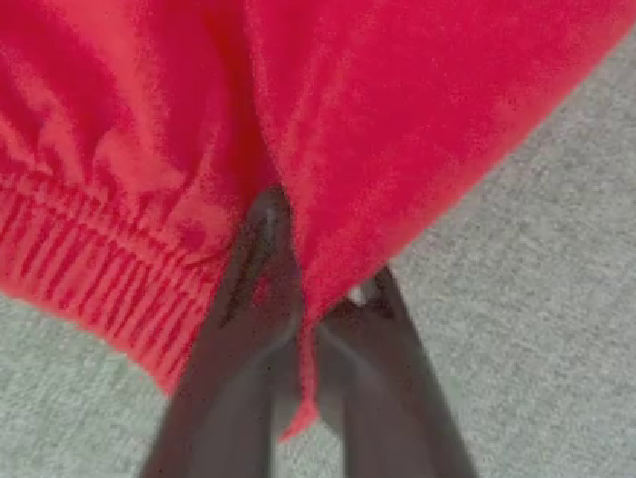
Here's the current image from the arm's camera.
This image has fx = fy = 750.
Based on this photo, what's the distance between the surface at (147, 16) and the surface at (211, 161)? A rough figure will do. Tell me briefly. Straight line: 1in.
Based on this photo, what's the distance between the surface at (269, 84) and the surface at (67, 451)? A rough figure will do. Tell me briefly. Straight line: 3in.
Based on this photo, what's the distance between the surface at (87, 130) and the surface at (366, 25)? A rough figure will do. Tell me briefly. Straight line: 2in.
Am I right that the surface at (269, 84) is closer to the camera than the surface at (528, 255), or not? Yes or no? yes
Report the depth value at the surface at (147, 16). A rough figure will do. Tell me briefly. Roughly 4in from the viewpoint.
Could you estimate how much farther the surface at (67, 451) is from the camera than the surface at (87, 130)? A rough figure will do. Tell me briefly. Something like 1in.
